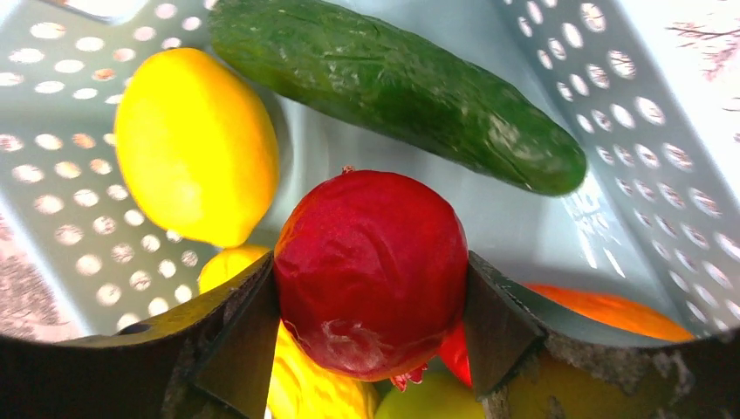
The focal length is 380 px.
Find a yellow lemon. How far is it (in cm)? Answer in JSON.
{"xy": [196, 144], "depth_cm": 15.2}
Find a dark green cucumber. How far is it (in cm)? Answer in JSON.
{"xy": [393, 87], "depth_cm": 14.2}
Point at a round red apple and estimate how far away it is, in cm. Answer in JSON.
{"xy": [371, 271], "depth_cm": 10.2}
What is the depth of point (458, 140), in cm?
14.8
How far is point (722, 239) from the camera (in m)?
0.107
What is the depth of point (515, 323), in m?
0.079
